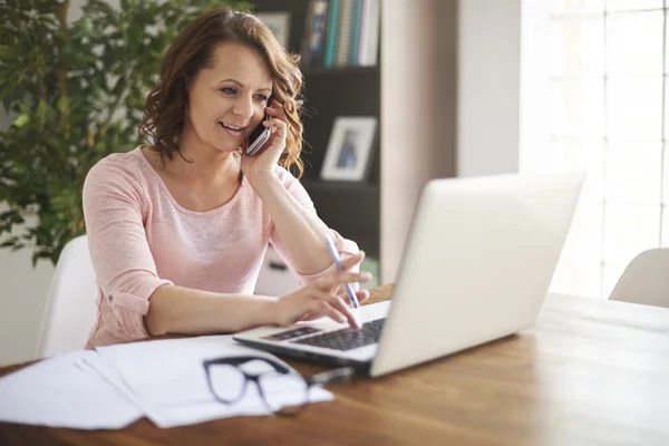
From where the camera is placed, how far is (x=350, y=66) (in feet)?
10.2

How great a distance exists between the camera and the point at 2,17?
2637mm

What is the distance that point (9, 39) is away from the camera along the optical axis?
2580 millimetres

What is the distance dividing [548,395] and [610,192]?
2138 mm

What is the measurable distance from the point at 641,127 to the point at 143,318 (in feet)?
6.88

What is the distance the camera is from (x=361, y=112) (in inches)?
135

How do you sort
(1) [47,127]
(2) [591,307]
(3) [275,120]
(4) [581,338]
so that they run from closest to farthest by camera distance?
(4) [581,338] → (2) [591,307] → (3) [275,120] → (1) [47,127]

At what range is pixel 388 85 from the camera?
2992mm

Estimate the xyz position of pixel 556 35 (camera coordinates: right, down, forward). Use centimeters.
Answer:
(81, -68, 308)

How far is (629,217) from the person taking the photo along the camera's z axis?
2.99m

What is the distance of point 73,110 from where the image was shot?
2.64 m

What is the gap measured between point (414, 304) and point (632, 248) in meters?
2.15

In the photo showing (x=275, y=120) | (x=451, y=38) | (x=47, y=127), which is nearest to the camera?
(x=275, y=120)

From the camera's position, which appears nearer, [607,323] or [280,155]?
[607,323]

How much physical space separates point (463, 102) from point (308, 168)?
753mm

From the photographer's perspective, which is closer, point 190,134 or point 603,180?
point 190,134

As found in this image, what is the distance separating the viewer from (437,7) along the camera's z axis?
3117 mm

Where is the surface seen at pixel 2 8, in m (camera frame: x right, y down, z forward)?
(-1.03, -0.67, 2.62)

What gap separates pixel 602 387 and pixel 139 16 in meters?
2.07

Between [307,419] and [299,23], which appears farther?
[299,23]

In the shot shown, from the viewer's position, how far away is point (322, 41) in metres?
3.24

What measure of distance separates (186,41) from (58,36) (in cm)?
98

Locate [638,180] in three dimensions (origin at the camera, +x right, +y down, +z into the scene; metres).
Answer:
(1.06, -0.15, 2.96)
